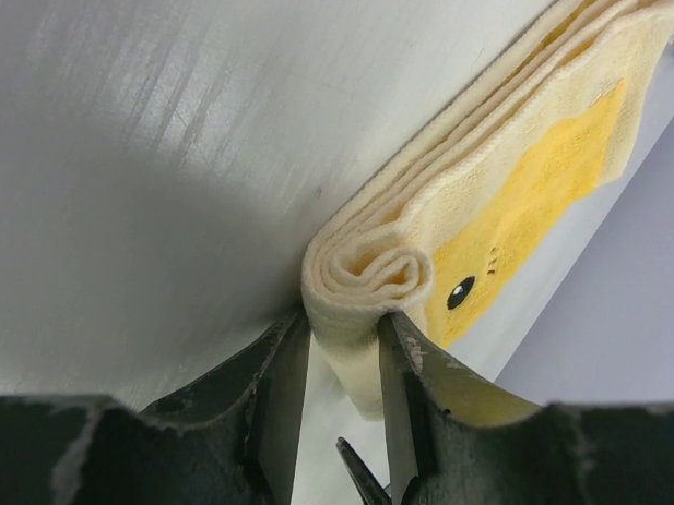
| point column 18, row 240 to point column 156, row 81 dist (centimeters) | 3.2 |
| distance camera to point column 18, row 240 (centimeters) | 7.2 |
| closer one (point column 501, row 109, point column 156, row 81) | point column 156, row 81 |
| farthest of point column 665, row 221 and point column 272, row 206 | point column 665, row 221 |
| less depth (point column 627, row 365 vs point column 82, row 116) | point column 82, row 116 |
